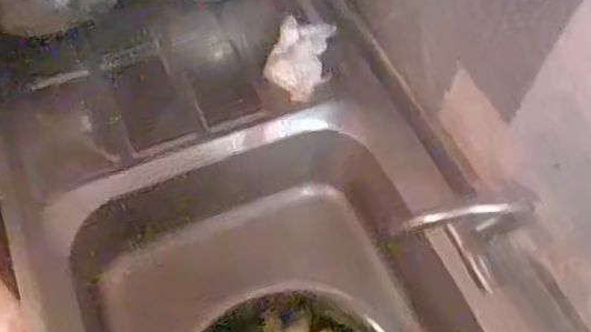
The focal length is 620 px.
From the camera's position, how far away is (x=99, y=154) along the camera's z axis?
2.541 feet

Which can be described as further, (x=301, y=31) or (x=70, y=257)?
(x=301, y=31)

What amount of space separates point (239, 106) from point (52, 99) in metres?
0.240

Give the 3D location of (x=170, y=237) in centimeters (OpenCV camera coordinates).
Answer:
(-16.3, 9.0, 81.8)

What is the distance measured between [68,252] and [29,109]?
186mm

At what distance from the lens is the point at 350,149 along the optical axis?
81.4 cm

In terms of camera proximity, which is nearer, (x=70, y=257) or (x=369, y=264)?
(x=70, y=257)

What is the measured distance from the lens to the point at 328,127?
2.674 feet

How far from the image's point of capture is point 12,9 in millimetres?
817

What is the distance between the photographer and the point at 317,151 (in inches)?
32.46

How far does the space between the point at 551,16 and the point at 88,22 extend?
23.71 inches

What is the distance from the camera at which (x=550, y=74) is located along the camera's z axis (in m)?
0.583

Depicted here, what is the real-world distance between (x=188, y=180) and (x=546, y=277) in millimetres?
439

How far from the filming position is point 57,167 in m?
0.750

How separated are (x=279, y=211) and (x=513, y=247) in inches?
11.67

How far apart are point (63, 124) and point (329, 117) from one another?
0.336 metres

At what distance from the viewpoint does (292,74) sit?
809 mm

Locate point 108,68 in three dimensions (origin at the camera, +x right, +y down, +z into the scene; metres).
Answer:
(-0.257, -0.134, 0.839)

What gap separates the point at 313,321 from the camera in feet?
1.503

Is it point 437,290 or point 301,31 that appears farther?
point 301,31

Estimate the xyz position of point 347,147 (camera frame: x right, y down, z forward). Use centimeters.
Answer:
(6.6, -2.6, 81.4)
